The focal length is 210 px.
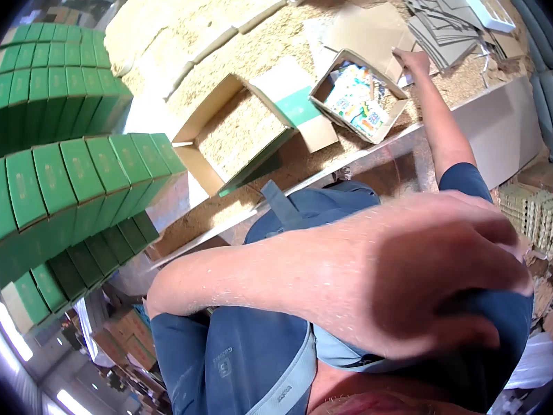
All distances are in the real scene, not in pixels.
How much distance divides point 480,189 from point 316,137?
1.512ft

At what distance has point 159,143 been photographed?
0.65 meters

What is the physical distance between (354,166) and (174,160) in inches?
40.79

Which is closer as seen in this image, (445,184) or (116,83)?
(445,184)

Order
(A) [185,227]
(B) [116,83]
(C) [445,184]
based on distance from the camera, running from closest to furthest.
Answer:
(C) [445,184] → (B) [116,83] → (A) [185,227]

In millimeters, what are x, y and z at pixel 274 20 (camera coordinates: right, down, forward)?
(-11, -578, 465)

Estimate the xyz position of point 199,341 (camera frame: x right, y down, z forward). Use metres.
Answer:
(-0.090, 0.155, 0.198)

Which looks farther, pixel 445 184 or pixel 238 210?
pixel 238 210

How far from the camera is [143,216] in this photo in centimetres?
80.3

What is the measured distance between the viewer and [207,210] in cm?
94.8

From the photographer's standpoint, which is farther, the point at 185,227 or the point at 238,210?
the point at 185,227

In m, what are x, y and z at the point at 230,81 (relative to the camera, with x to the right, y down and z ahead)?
(-0.111, -0.299, 0.433)

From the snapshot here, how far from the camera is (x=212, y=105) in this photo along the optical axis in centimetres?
47.8

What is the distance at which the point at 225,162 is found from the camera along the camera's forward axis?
58.6 centimetres

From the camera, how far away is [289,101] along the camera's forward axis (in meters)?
0.58

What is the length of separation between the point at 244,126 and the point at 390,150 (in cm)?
97.9

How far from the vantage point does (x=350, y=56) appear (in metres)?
0.43

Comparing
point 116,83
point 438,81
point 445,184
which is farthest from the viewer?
point 116,83

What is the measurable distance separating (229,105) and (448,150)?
1.738ft

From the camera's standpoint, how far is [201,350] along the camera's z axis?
0.19 m

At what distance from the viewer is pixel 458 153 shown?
9.84 inches

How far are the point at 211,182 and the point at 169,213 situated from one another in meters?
0.38

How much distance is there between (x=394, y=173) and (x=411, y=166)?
0.496ft
